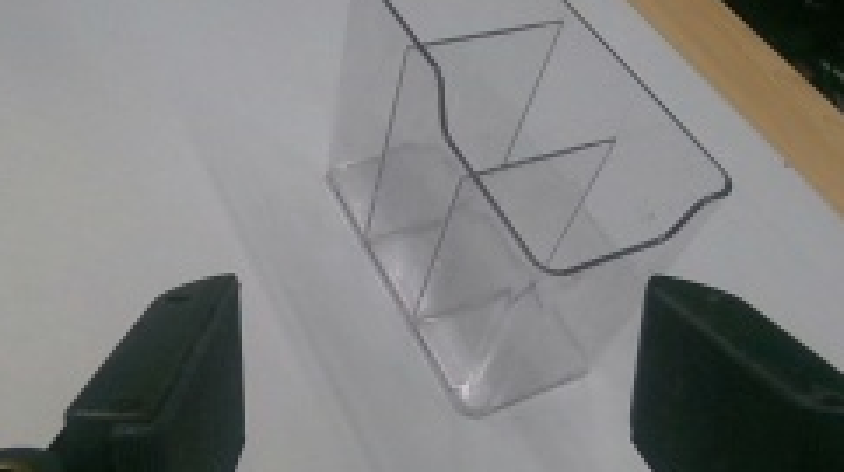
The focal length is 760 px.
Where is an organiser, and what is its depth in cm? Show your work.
Pixel: (527, 187)
Endpoints: (347, 23), (625, 324)
Span in the image = sqrt((625 - 347)**2 + (324 - 23)**2) = 410 px
Real span ~ 13.7 cm
Distance from the camera = focal length * real span / span in the image = 760 * 13.7 / 410 = 25.4 cm
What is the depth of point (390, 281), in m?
0.297
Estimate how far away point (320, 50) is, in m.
0.377
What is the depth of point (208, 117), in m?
0.336
